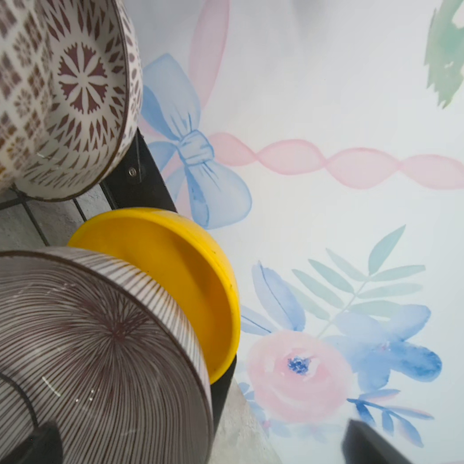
**Gripper-to-dish rack near x=133, y=186 alignment offset, please.**
left: 4.7 centimetres, then up: 4.0 centimetres

**my fingertips and the yellow bowl near x=171, y=260: how far apart?**
11.0 centimetres

**tcp to the dish rack near x=133, y=186 along the approach axis, how far**
15.2 centimetres

